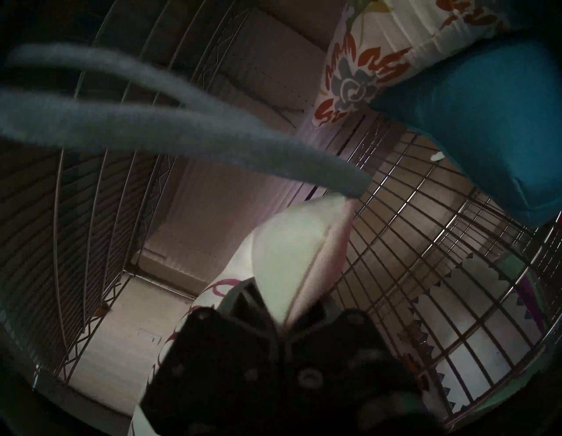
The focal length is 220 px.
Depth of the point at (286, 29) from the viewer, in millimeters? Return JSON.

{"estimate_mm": 460}

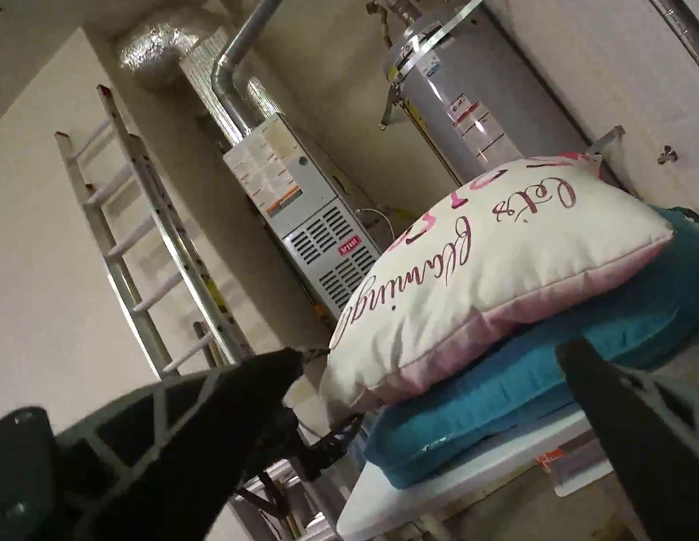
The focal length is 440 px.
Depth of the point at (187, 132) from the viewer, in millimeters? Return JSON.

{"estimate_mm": 2616}

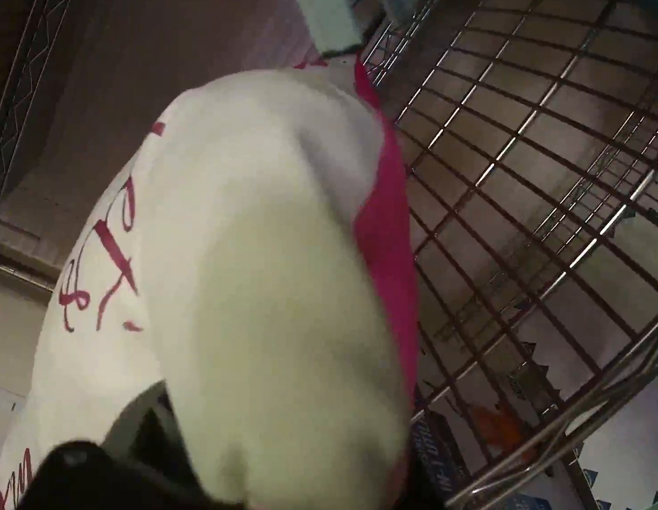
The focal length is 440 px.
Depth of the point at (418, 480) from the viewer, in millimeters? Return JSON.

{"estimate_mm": 76}

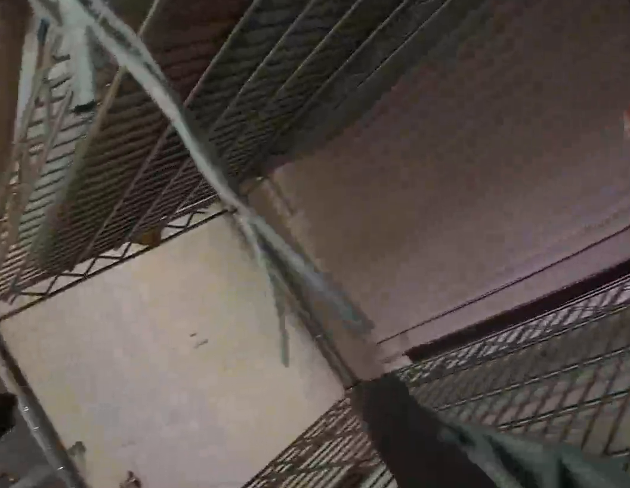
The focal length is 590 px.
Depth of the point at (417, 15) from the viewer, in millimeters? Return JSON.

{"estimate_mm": 630}

